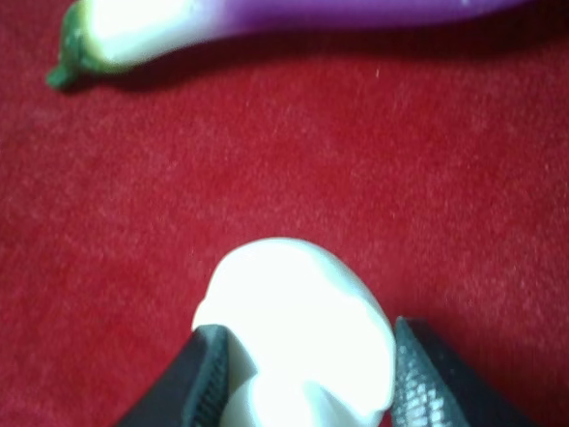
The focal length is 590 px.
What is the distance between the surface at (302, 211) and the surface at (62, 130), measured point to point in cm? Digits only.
10.3
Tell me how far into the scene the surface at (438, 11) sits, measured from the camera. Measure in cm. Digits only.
18.1
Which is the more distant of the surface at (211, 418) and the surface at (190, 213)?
surface at (190, 213)
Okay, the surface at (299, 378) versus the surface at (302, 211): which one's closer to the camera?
surface at (299, 378)
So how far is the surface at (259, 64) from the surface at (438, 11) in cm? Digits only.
7.3
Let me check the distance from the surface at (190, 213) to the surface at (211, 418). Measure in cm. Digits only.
14.5
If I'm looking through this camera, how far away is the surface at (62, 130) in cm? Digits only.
24.1
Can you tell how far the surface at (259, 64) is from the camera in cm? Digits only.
22.7
